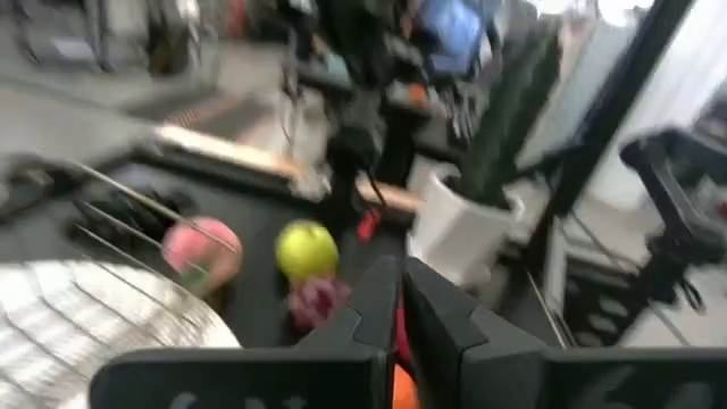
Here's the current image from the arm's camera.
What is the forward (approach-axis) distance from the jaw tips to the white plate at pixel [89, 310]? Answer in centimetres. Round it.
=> approximately 19 cm
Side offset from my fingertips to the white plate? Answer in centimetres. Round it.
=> left by 28 cm
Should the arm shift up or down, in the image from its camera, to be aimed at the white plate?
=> down
